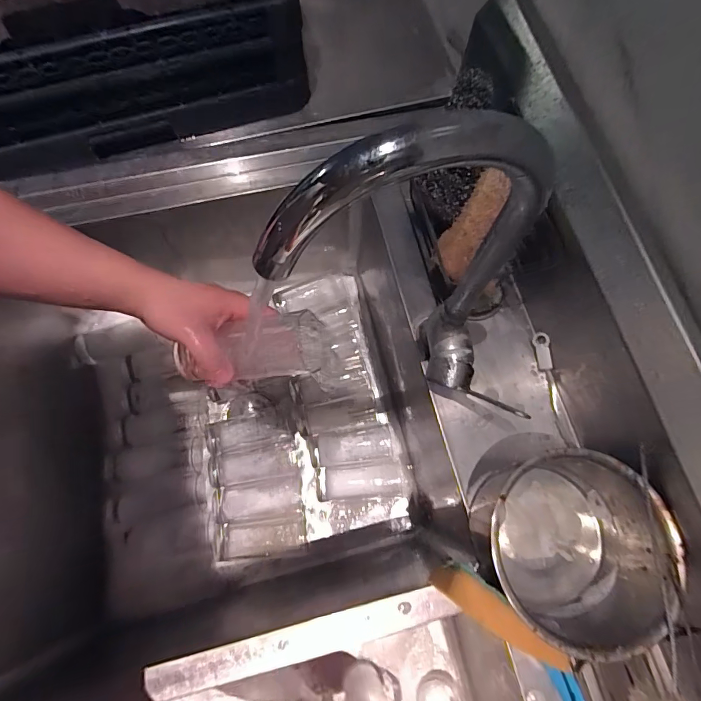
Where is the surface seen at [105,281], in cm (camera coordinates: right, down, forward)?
(-20.9, -5.9, 35.0)

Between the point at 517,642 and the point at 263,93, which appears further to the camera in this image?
the point at 263,93

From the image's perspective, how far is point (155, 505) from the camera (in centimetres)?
67.0

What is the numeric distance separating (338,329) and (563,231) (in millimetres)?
433

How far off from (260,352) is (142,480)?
449 mm

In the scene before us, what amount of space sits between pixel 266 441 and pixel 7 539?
354 millimetres

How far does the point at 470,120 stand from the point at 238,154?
45.1 cm

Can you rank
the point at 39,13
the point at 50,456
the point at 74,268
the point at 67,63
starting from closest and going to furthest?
the point at 74,268 < the point at 39,13 < the point at 67,63 < the point at 50,456

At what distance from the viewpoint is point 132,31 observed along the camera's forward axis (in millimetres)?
440

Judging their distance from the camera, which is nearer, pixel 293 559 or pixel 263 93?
pixel 263 93

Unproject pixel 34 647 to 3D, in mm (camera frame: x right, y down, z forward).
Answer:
(-360, 338, 465)

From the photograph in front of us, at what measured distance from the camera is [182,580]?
0.629 m

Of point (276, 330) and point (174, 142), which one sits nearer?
point (276, 330)

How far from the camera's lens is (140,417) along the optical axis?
719 millimetres

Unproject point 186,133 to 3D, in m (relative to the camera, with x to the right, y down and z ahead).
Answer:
(-0.229, -0.302, 0.568)

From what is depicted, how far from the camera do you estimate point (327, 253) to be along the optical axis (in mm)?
823

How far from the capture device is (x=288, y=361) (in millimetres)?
389

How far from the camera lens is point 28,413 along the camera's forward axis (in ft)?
1.929

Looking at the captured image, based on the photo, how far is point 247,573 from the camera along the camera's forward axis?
2.125ft

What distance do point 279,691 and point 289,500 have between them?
28.0cm

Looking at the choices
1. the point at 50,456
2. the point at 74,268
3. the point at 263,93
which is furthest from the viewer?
the point at 50,456

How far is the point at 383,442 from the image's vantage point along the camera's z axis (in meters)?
0.704

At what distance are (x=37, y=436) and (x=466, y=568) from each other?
0.615 metres
